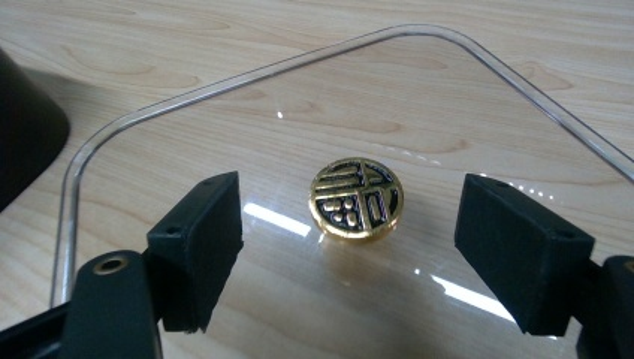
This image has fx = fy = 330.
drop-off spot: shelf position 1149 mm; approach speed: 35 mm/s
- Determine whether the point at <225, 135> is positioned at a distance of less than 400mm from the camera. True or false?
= true
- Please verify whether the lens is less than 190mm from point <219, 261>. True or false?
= true
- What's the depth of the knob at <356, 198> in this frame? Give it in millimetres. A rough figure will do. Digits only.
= 112
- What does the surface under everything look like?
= It is a light surface with a wood-grain pattern.
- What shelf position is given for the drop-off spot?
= 1149 mm
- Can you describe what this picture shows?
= Two dark gripper jaws are on either side of a round gold-and-black piece with a raised design, which sits in the middle of a clear, rounded-corner panel on a wood-grain surface.
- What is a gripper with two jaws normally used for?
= It is used for grasping and holding objects so they can be picked up or moved.
